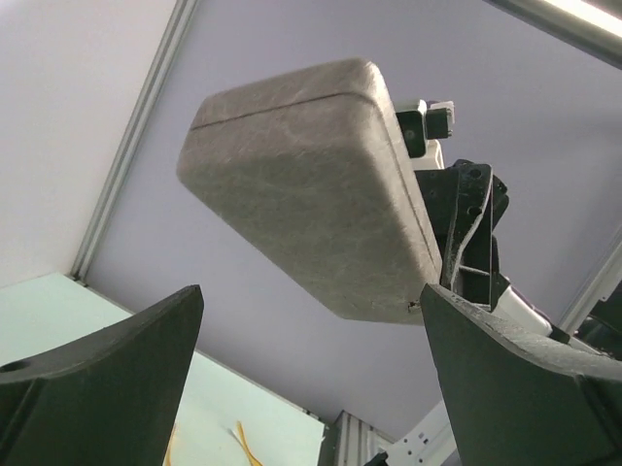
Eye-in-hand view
Prompt: Looking at this photo, what's the depth of point <202, 221>? Answer in mm. Return JSON.
Response: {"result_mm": 887}

Prompt: Point <202, 221> and point <249, 316>: distance? Answer in mm. Return JSON.
Response: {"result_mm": 247}

Prompt: Could you estimate how far point <424, 339> is from the camera? Answer in mm. Return JSON.
Response: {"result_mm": 853}

Prompt: Estimate the distance between the camera and point <465, 232>. Answer in mm. Return JSON.
Response: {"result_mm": 236}

Prompt: how far is it point <465, 232> to point <446, 203>
Answer in mm. Return JSON.
Response: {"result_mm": 34}

Prompt: Is point <329, 58> less than 410 mm from the camera? Return JSON.
Response: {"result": false}

